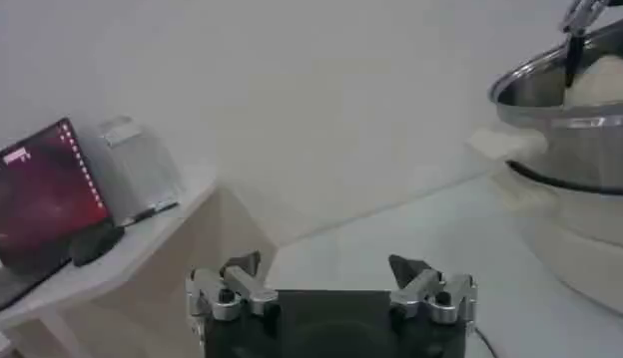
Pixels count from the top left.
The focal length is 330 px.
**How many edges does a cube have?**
Twelve edges

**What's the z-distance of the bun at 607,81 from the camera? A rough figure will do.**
35 centimeters

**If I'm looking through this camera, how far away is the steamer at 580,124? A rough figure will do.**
25 centimeters

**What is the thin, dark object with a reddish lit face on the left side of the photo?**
It is a screen showing a reddish display.

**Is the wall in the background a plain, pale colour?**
Yes, the wall is plain and pale.

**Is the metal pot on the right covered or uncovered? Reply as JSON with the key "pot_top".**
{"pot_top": "uncovered"}

